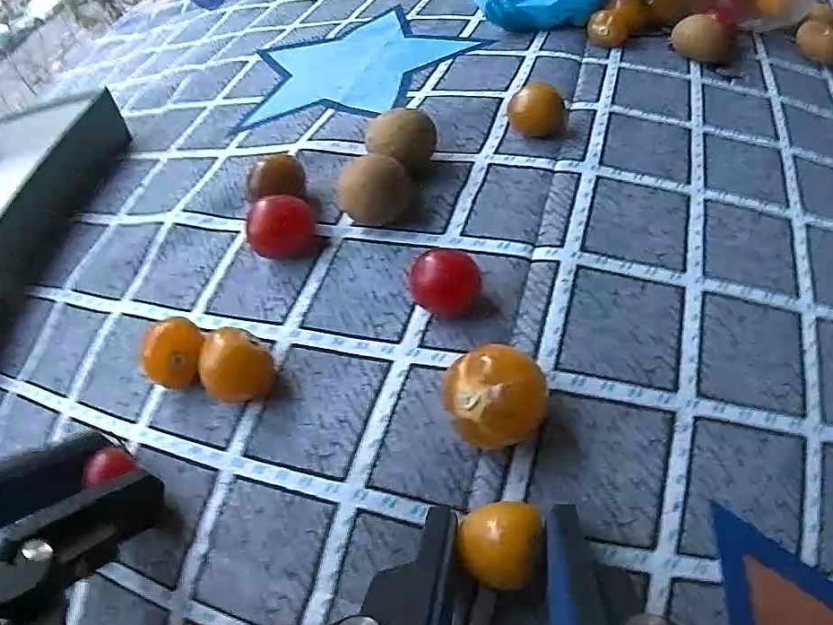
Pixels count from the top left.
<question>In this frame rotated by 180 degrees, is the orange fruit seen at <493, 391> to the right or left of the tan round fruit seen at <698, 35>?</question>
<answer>right</answer>
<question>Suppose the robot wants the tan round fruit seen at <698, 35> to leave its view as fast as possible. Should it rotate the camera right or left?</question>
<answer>left</answer>
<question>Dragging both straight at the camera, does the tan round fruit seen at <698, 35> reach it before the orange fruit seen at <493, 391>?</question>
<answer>no</answer>
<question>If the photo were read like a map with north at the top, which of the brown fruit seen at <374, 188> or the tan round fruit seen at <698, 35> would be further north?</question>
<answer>the tan round fruit</answer>
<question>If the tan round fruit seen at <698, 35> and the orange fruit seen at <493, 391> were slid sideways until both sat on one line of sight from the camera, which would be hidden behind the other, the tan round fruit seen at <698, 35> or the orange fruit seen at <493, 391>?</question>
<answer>the tan round fruit</answer>
